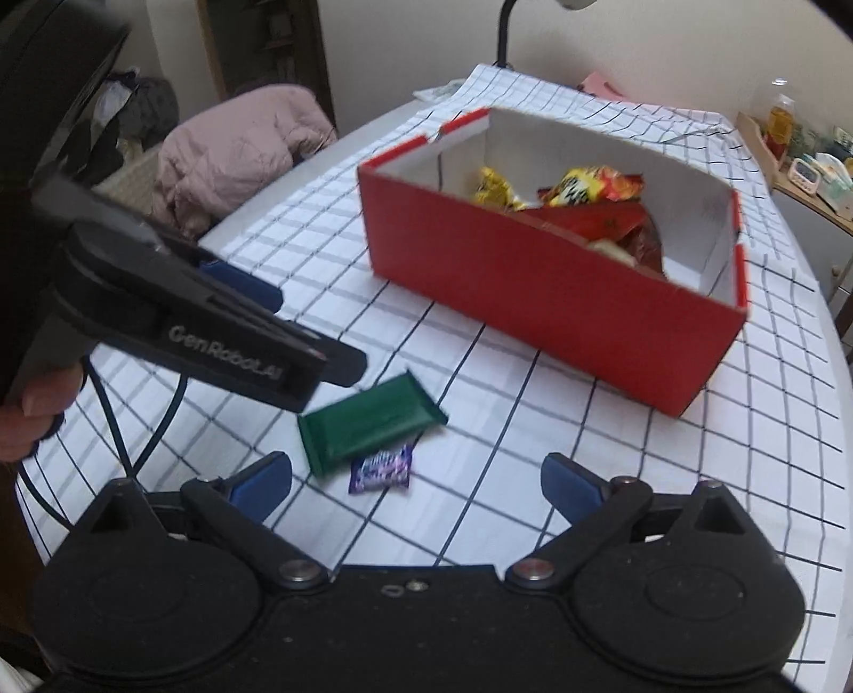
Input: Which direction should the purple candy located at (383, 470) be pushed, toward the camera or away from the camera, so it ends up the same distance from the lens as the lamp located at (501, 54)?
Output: Away from the camera.
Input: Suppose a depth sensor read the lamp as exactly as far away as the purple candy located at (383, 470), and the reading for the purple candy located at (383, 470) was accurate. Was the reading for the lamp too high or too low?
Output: Too low.
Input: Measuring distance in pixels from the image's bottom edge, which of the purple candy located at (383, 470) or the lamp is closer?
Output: The purple candy.
